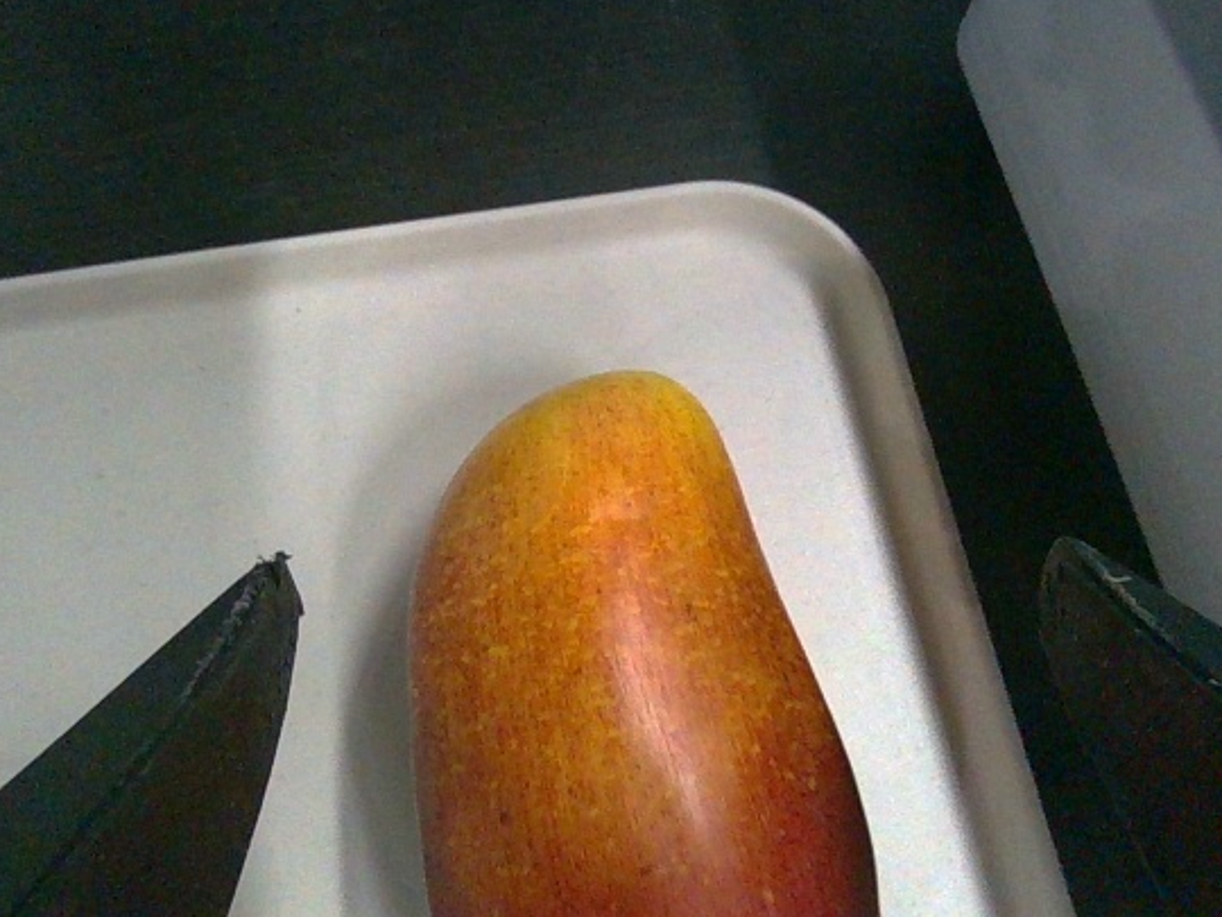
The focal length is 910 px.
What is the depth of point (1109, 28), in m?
0.140
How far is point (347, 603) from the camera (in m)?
0.173
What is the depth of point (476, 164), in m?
0.211
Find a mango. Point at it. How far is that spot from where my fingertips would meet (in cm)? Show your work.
Where the fingertips would meet: pixel (663, 598), depth ≈ 10.0 cm
Mango: pixel (630, 748), depth ≈ 10.6 cm
Forward = object depth - fingertip depth = 10.6 - 10.0 = 0.6 cm
Right of the fingertips ≈ -0.3 cm
Down from the fingertips ≈ 1.9 cm
Distance = sqrt(forward^2 + right^2 + down^2) = sqrt(0.6^2 + (-0.3)^2 + 1.9^2) = 2.0 cm
